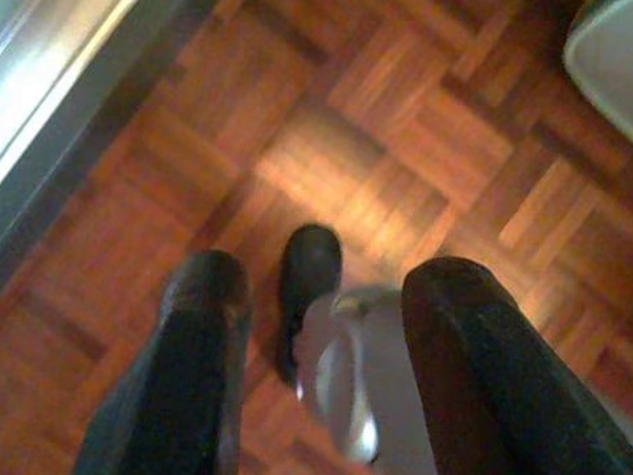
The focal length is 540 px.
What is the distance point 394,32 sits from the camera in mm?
628

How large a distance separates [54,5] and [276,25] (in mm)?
231

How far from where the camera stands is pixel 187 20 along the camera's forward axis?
60.0 cm

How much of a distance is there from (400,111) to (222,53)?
21.3cm

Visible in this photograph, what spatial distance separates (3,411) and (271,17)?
0.541 m

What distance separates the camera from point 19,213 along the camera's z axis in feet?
1.851

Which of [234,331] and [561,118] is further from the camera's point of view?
[561,118]

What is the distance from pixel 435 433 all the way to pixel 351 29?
0.599 meters

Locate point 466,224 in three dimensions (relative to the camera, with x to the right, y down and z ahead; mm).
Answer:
(175, -14, 648)

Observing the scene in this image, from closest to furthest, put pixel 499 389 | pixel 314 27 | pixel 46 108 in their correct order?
pixel 499 389
pixel 46 108
pixel 314 27

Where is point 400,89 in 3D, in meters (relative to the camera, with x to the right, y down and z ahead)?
(0.095, -0.170, 0.631)

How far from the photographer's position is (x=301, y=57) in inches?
24.35

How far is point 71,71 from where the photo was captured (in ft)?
1.748

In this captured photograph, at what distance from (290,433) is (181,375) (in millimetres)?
601

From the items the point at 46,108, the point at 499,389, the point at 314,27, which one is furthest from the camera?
the point at 314,27

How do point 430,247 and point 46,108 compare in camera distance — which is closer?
point 46,108

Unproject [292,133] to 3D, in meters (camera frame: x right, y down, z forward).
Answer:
(-0.029, -0.118, 0.622)

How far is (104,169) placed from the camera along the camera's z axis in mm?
594

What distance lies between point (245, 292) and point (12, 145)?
1.751 feet

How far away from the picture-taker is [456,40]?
635mm

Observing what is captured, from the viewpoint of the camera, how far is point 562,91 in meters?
0.647

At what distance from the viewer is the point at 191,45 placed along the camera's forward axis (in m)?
0.603

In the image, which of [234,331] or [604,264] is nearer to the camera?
[234,331]
